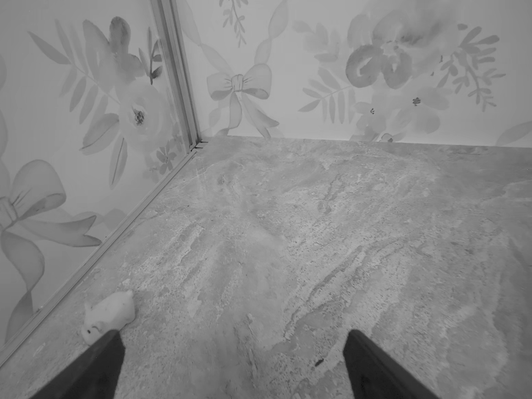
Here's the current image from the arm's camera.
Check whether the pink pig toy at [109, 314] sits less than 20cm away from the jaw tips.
yep
